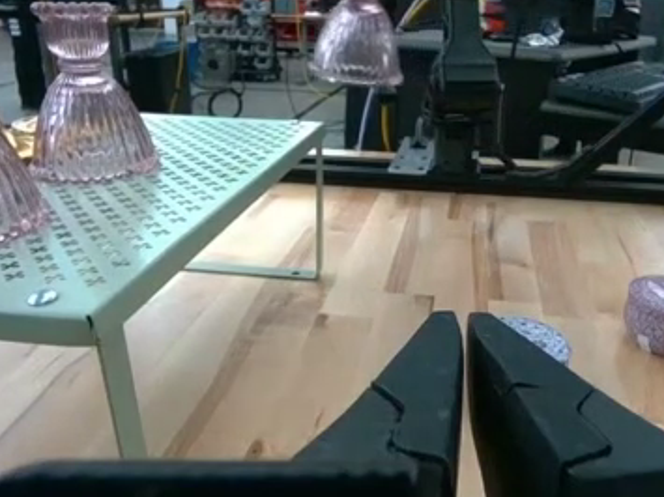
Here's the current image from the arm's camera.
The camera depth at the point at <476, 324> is 0.098 m.
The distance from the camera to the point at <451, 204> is 0.630 m.
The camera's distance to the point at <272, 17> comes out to 3.322 m.
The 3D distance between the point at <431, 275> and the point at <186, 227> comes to 0.265 m.
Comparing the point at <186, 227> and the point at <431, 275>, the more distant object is the point at <431, 275>.
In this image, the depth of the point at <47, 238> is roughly 0.270 m.
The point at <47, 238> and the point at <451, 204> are 0.437 m apart.
